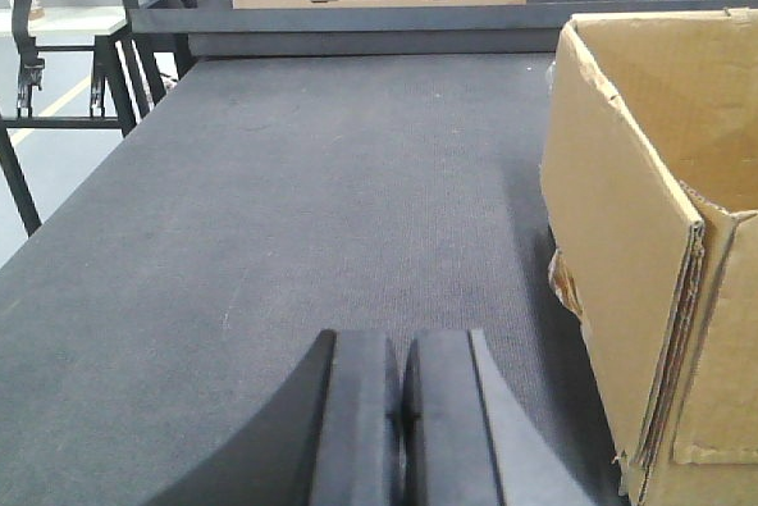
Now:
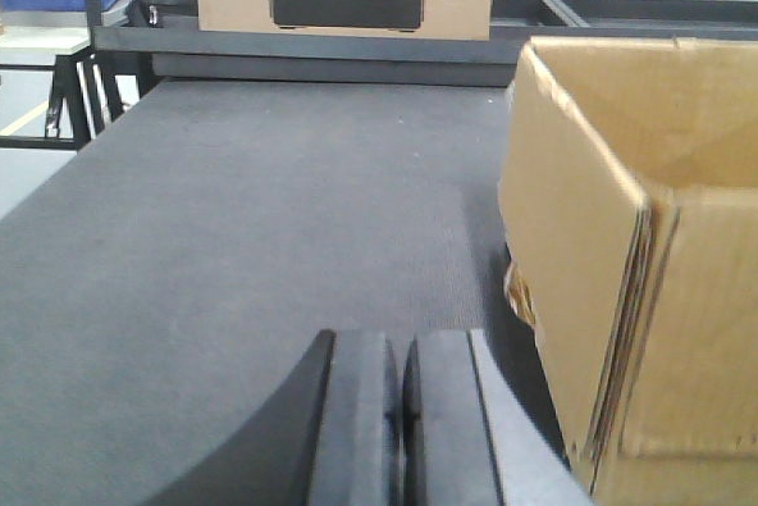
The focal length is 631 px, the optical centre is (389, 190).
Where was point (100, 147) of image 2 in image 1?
[143, 135]
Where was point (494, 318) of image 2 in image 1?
[539, 306]
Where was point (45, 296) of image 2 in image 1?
[102, 293]
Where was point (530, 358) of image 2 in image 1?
[577, 348]
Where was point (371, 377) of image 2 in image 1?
on the gripper
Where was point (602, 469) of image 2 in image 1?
[653, 476]
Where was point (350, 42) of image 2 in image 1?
[383, 13]
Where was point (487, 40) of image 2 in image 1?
[524, 4]
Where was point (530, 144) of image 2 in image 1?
[574, 132]
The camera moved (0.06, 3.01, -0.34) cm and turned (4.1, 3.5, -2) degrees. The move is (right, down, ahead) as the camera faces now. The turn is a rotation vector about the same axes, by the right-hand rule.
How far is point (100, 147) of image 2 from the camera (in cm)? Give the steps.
Match in image 1: (143, 135)
Lens distortion: small
With the camera's turn undone = (143, 135) rotated by (-4.1, -3.5, 2) degrees = (100, 170)
Disparity in y = 170 - 147 = 23 px
Pixels from centre = 170 - 190 = -20 px
Depth = (focal length * move down - pixels from centre * move ahead) / disparity = (631 * 3.01 - (-20) * (-0.34)) / 23 = (1899.31 - 6.8) / 23 = 1892.51 / 23 = 82.3 cm
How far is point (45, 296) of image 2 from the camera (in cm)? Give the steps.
Match in image 1: (102, 293)
Lens distortion: small
With the camera's turn undone = (102, 293) rotated by (-4.1, -3.5, 2) degrees = (45, 333)
Disparity in y = 333 - 296 = 37 px
Pixels from centre = 333 - 190 = 143 px
Depth = (focal length * move down - pixels from centre * move ahead) / disparity = (631 * 3.01 - 143 * (-0.34)) / 37 = (1899.31 - (-48.62)) / 37 = 1947.93 / 37 = 52.6 cm
